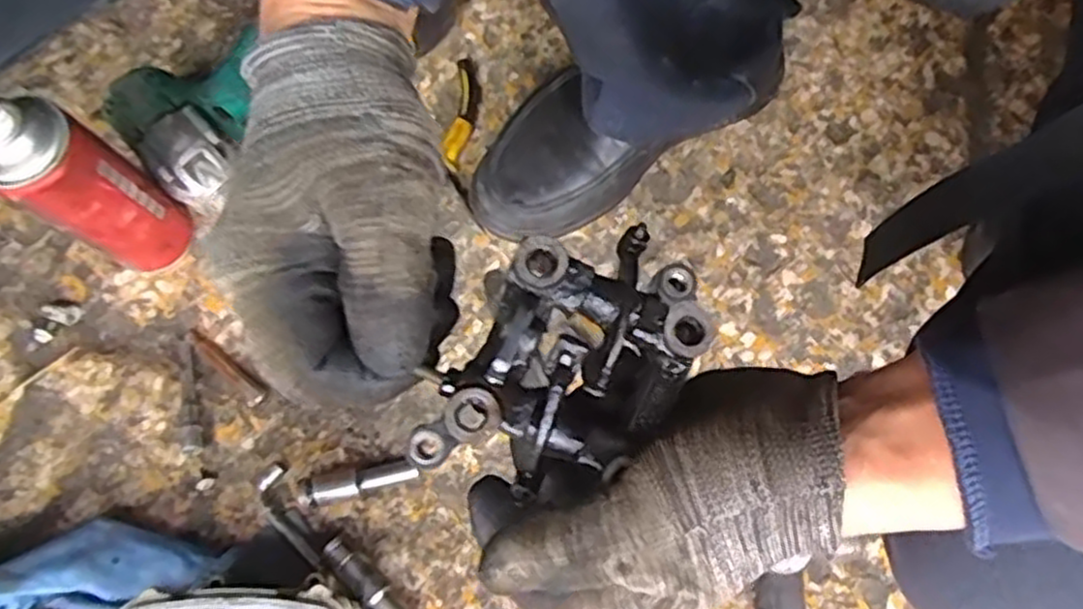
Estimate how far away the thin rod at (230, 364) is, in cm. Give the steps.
Endpoints: (190, 329), (264, 400)
Real size ≈ 7.2 cm
Apparent size = √((264 − 190)² + (400 − 329)²) = 103 px
Focal length ≈ 770 px
Distance from the camera = focal length × real size / apparent size = 770 × 7.2 / 103 = 53.8 cm
